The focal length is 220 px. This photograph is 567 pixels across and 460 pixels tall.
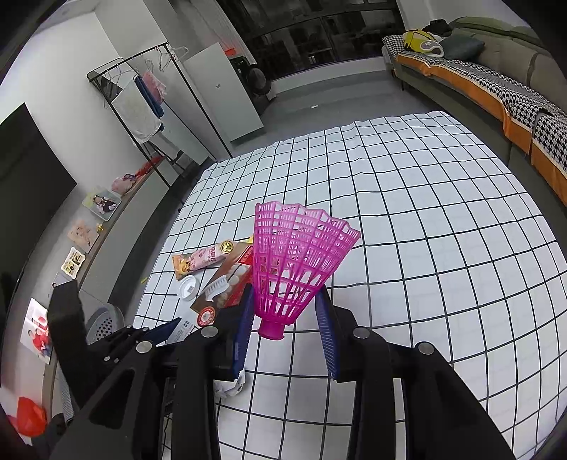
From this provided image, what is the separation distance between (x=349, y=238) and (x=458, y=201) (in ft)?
0.79

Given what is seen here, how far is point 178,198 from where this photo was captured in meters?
1.65

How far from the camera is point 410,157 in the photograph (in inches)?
12.03

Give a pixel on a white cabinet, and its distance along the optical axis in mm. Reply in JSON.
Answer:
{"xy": [227, 96], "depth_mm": 1463}

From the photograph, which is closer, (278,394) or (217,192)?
(278,394)

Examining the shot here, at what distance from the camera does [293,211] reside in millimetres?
103

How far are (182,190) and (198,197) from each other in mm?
1425

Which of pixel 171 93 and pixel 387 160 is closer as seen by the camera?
pixel 387 160

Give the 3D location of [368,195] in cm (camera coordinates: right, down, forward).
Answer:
(11.8, -6.5, 28.7)

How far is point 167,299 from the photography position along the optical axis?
0.31 m

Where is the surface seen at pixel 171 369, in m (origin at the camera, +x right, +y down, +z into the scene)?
(-0.042, 0.047, 0.062)

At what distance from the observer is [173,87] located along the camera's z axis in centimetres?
125.0

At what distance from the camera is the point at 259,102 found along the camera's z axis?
2408 mm

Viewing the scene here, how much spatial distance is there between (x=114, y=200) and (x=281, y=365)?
1.49 metres

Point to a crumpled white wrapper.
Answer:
(232, 384)

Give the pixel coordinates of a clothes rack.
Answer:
[134, 56]

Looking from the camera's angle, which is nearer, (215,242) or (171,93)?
(215,242)

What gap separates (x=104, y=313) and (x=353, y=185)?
59.8cm

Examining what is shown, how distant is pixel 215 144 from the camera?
5.698 ft

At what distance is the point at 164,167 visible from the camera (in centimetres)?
132.8

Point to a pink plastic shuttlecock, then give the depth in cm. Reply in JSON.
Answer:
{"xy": [296, 262], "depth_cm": 10.2}
